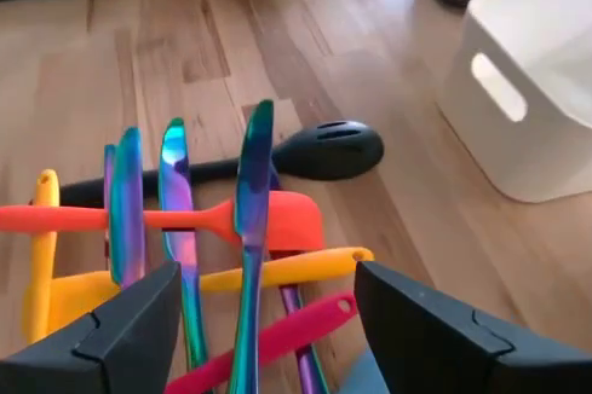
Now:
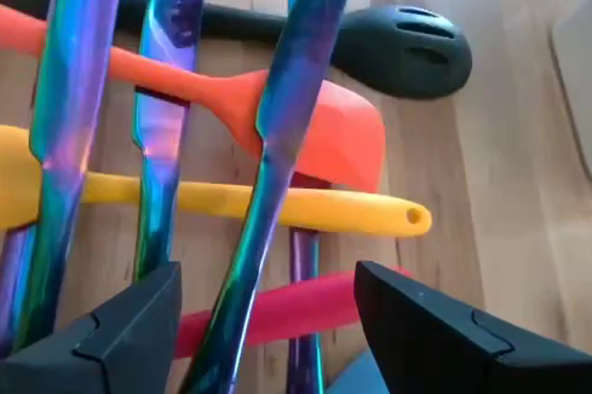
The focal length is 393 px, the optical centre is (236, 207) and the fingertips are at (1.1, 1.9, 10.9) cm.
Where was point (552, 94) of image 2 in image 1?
[451, 141]
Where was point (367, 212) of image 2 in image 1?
[323, 262]
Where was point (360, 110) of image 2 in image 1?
[299, 202]
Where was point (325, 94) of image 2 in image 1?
[272, 199]
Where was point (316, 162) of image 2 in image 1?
[279, 241]
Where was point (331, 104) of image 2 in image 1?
[278, 204]
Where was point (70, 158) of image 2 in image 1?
[132, 278]
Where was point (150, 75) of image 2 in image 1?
[168, 220]
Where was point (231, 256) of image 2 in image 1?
[238, 311]
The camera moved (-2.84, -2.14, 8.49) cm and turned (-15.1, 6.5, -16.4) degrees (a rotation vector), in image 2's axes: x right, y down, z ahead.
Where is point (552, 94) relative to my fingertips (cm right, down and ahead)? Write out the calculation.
In image 1: (451, 141)
Lens distortion: small
Without the rotation = (451, 141) rotated by (15.1, -6.5, 16.4) degrees = (432, 96)
Parallax in x = 432 - 552 = -120 px
Pixels from centre = 432 - 236 = 196 px
Depth = (focal length * move right - pixels from centre * move ahead) / parallax = (393 * (-2.84) - 196 * 8.49) / (-120) = (-1116.12 - 1664.04) / (-120) = -2780.16 / (-120) = 23.2 cm
Right of the camera ≈ 18.9 cm
Down from the camera ≈ -6.8 cm
Offset = (right, down, depth) - fingertips = (18.9, -6.8, 23.2) - (1.1, 1.9, 10.9) = (17.8, -8.7, 12.3) cm
Between the fingers? no
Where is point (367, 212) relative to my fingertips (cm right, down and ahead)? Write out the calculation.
In image 1: (323, 262)
Lens distortion: small
Without the rotation = (323, 262) rotated by (15.1, -6.5, 16.4) degrees = (273, 175)
Parallax in x = 273 - 367 = -94 px
Pixels from centre = 273 - 236 = 37 px
Depth = (focal length * move right - pixels from centre * move ahead) / parallax = (393 * (-2.84) - 37 * 8.49) / (-94) = (-1116.12 - 314.13) / (-94) = -1430.25 / (-94) = 15.2 cm
Right of the camera = (x - centre x) * depth / focal length = (367 - 236) * 15.2 / 393 = 5.1 cm
Down from the camera = (y - centre y) * depth / focal length = (212 - 207) * 15.2 / 393 = 0.2 cm
Offset = (right, down, depth) - fingertips = (5.1, 0.2, 15.2) - (1.1, 1.9, 10.9) = (4.0, -1.7, 4.3) cm
Between the fingers? no
